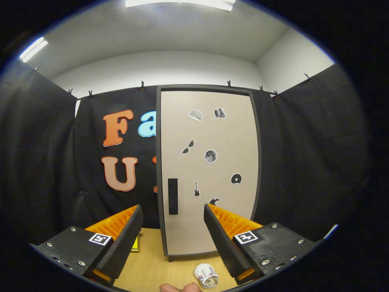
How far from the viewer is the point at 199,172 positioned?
40.1cm

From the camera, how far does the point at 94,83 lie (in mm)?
1210

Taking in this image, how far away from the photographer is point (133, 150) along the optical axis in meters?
0.818

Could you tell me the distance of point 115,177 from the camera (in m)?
0.770

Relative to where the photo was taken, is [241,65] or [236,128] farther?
[241,65]

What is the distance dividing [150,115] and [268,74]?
1.916 meters

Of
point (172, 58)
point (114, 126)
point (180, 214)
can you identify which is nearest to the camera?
point (180, 214)

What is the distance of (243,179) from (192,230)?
0.902 feet

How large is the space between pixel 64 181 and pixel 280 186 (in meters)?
1.674

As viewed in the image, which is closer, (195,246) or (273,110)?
(195,246)

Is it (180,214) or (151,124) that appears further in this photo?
(151,124)

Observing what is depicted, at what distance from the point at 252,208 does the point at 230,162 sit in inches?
9.20

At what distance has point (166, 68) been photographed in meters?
1.412

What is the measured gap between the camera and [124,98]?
2.810ft

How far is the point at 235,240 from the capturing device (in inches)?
2.73

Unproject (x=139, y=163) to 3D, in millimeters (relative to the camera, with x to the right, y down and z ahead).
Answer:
(-359, 136, 813)

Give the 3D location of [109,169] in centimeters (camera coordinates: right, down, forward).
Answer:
(-58.1, 18.6, 76.9)

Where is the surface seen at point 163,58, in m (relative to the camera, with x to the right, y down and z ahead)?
(-0.366, -1.417, 1.430)

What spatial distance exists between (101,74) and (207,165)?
1.972 meters

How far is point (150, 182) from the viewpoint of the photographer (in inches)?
31.88

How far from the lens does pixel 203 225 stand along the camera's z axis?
0.389 metres

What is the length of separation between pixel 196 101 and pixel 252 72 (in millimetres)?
1970

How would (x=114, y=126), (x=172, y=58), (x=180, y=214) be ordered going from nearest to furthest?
1. (x=180, y=214)
2. (x=114, y=126)
3. (x=172, y=58)
